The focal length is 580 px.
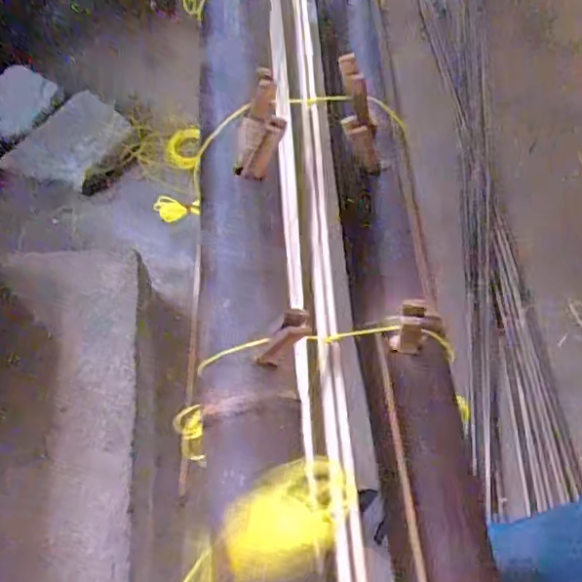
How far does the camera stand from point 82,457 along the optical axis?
0.969 meters

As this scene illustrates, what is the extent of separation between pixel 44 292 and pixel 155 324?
0.673 ft

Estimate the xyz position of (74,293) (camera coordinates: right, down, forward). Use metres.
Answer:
(-0.393, 0.005, 1.056)

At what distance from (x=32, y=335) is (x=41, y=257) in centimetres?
14.9

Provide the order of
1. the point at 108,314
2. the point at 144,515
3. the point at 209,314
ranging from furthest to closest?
the point at 108,314, the point at 144,515, the point at 209,314

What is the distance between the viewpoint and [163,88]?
134.2cm

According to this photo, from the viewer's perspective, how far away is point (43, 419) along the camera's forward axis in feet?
3.182

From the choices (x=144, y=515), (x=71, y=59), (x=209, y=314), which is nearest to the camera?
(x=209, y=314)

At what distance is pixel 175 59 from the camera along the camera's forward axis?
1266 mm

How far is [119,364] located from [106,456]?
0.523 feet

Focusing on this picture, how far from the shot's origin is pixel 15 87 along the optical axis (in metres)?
1.394

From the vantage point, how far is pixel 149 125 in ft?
4.666

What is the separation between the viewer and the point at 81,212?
1443 millimetres

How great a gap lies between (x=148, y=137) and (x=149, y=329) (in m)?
0.579

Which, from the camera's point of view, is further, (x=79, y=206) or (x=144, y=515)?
(x=79, y=206)

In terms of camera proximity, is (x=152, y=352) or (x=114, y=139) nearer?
(x=152, y=352)

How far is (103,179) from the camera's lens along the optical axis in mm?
1434

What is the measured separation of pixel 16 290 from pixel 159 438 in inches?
14.08

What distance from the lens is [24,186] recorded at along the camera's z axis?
140.1cm

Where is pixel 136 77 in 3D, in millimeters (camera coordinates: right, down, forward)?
(-353, -489, 1325)

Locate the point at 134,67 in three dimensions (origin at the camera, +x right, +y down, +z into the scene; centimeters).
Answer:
(-35.2, -50.1, 129.8)

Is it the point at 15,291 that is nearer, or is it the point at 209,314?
the point at 209,314

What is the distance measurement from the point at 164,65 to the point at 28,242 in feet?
1.661
